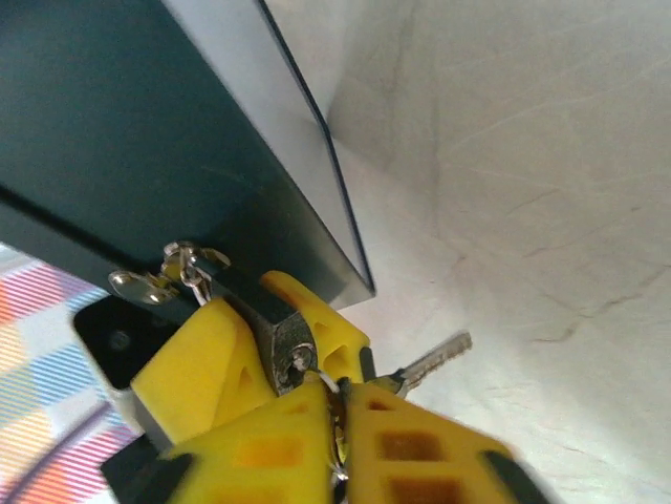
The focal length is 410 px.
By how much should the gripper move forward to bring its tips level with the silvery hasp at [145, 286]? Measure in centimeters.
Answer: 4.3 centimeters
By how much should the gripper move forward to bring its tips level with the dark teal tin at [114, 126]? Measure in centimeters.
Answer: 2.5 centimeters
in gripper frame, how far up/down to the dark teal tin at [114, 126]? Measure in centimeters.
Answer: 5.8 centimeters up
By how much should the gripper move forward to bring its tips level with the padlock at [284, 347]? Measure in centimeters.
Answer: 1.2 centimeters
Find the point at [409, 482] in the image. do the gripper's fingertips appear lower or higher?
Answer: Higher
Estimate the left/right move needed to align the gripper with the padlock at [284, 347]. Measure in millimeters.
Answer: 13 millimeters to the left
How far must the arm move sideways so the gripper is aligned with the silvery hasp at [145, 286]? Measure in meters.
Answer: 0.060 meters to the left
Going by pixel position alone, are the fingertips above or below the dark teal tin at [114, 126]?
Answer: Below
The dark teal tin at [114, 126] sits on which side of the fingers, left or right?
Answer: Left
